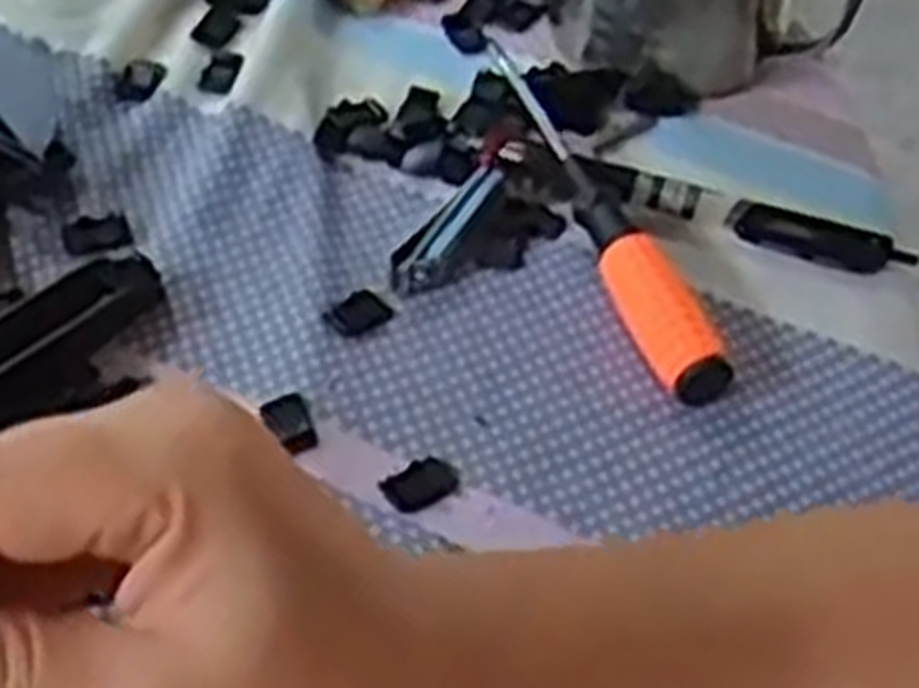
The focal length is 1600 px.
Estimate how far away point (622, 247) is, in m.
0.496
